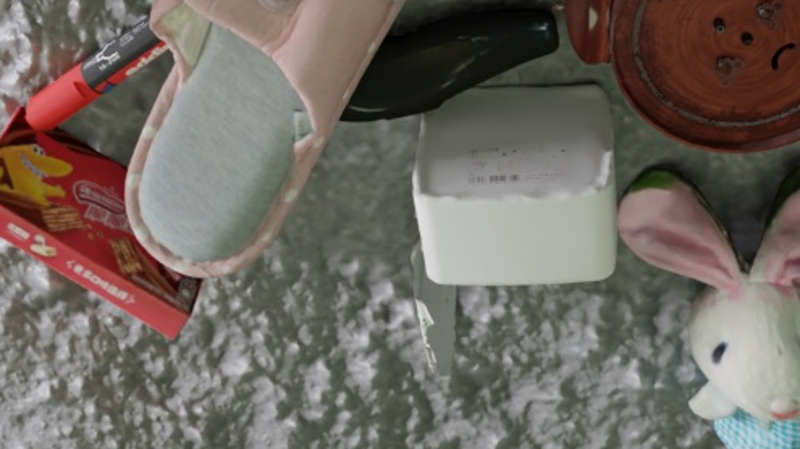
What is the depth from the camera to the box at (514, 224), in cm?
75.3
